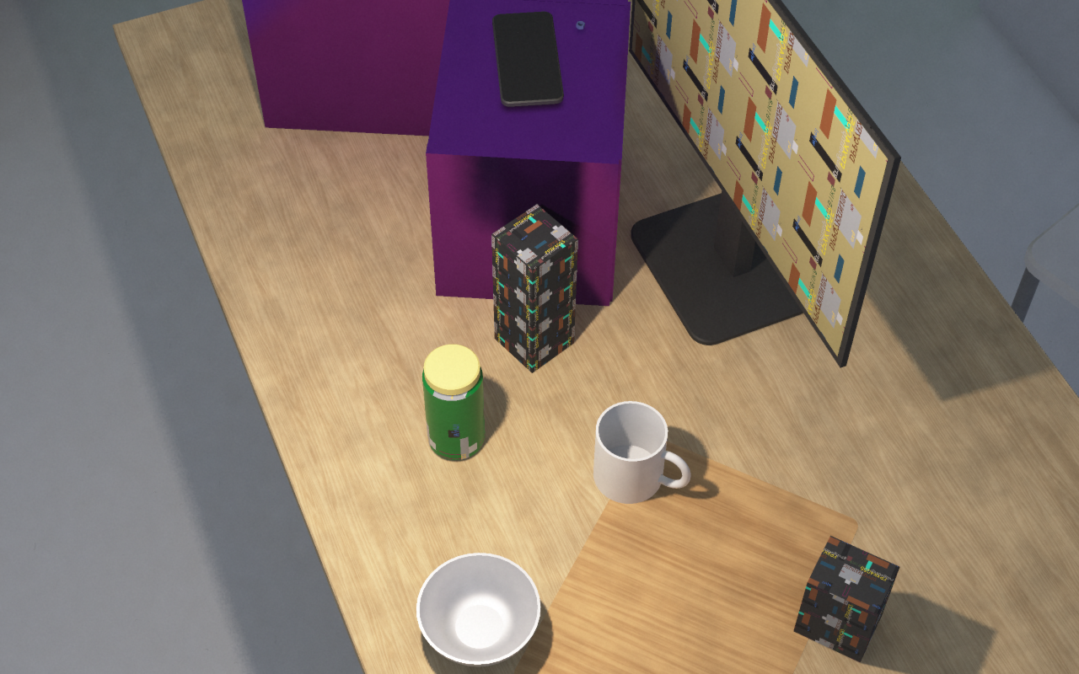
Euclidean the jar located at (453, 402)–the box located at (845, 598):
1.6 feet
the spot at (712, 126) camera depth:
6.6 feet
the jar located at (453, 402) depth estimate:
6.1 feet
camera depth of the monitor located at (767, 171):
6.2 feet
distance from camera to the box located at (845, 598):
5.7 feet
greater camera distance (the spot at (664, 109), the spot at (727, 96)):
The spot at (664, 109)
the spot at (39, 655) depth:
8.9 feet
